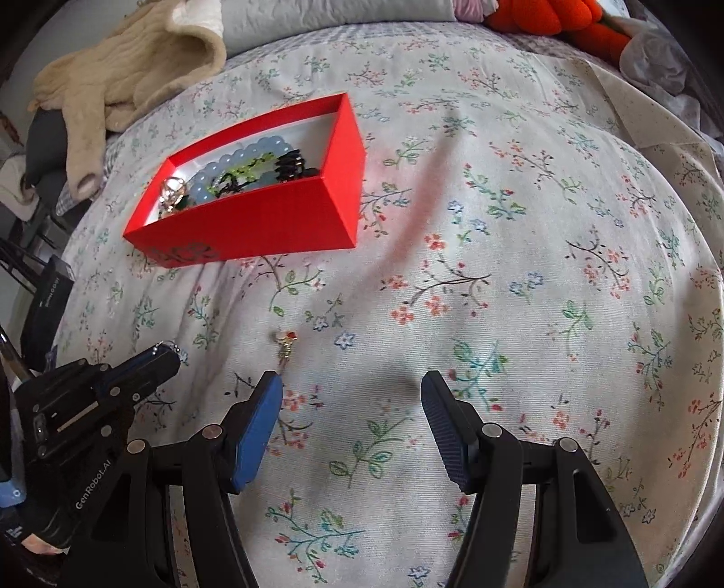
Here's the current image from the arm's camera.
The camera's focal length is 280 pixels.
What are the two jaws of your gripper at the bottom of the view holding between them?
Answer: Nothing, they are open and empty
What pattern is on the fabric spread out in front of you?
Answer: Small flowers and leafy sprigs
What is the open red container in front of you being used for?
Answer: It is being used to hold beads and small pieces that look like jewelry or accessories.
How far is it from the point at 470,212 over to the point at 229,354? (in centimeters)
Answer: 16.6 centimetres
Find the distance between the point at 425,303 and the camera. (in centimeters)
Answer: 13.8 centimetres
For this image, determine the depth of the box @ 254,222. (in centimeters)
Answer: 14.2 centimetres
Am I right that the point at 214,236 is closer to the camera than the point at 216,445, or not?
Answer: no
